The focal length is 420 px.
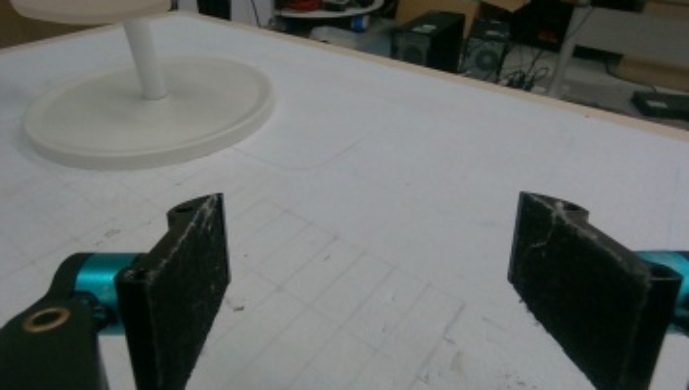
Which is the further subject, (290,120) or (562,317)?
(290,120)

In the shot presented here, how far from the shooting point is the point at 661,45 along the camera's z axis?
163.7 cm

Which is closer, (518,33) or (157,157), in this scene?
(157,157)

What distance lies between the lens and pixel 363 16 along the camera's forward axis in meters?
2.923

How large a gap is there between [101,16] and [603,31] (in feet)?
6.339

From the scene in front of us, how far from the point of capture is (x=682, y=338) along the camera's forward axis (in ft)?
0.635

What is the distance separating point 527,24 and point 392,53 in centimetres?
143.1

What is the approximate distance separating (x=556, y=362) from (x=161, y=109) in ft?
1.086

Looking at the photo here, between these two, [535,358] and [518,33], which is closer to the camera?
[535,358]

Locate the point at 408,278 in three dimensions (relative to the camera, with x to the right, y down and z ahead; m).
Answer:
(0.033, 0.043, 0.217)

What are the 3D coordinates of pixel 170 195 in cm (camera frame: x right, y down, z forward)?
(-11.4, 0.1, 26.9)

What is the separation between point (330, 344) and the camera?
185 millimetres

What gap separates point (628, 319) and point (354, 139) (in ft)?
0.912

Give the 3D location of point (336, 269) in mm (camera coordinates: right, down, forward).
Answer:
(-4, 39, 222)

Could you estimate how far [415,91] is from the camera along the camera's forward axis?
0.416m

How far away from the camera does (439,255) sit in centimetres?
23.2

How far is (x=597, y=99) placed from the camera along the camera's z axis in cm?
208.9

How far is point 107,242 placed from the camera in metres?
0.232

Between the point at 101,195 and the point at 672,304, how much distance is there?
292mm

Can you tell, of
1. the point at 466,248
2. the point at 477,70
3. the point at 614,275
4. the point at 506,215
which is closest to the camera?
the point at 614,275

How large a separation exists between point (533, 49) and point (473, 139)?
273.2 centimetres

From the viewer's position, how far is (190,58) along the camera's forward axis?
45.3 cm

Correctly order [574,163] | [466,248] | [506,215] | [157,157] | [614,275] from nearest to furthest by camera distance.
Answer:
[614,275] → [466,248] → [506,215] → [157,157] → [574,163]
